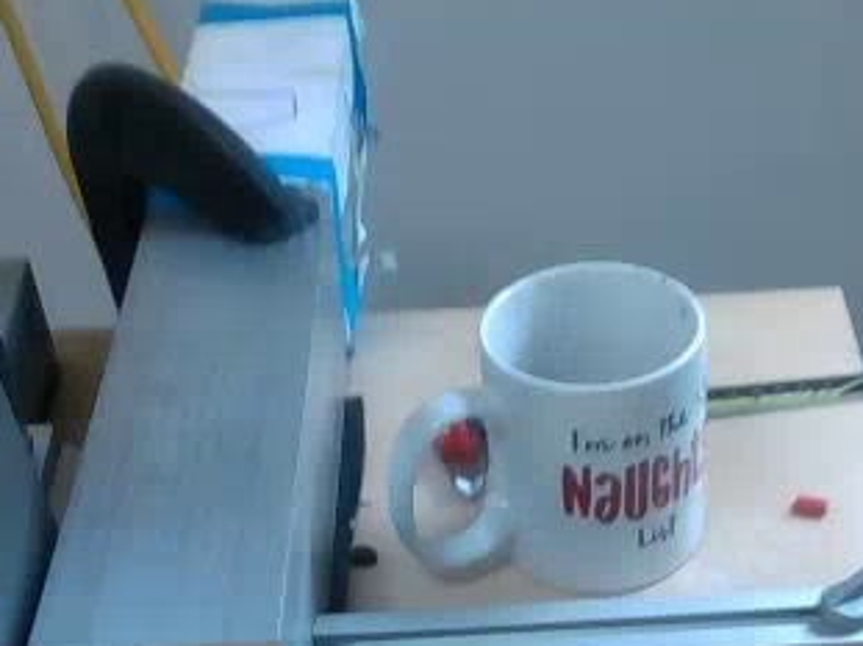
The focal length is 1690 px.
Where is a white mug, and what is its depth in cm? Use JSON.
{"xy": [606, 439], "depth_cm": 59.7}
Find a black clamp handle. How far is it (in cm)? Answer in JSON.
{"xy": [187, 151], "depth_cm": 69.5}
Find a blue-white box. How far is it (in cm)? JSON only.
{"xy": [281, 79], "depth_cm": 81.0}
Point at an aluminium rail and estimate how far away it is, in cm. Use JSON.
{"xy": [661, 636], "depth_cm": 58.3}
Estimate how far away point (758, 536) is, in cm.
66.8
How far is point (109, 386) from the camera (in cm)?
62.4
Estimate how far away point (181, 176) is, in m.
0.70
